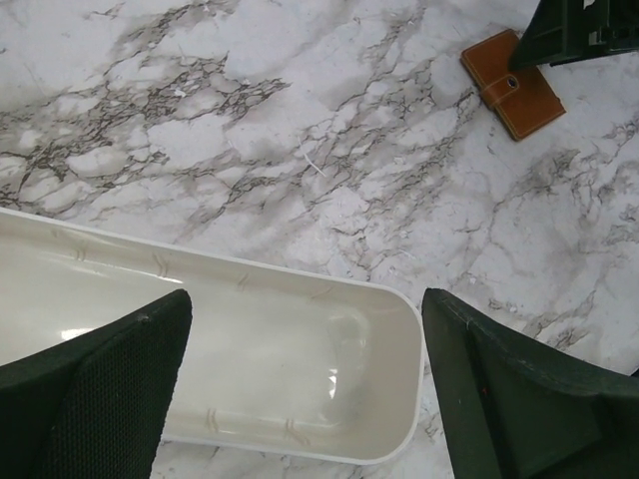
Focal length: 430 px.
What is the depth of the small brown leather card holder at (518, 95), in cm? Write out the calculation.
Real size ≈ 10.2 cm
Opposite edges: (482, 42), (539, 127)
Size in the image = √((539 - 482)² + (127 - 42)²) = 102 px
Distance from the camera = focal length · real size / size in the image = 430 · 10.2 / 102 = 43.0 cm
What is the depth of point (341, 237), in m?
0.35
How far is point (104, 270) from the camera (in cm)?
29.8
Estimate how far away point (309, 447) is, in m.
0.30
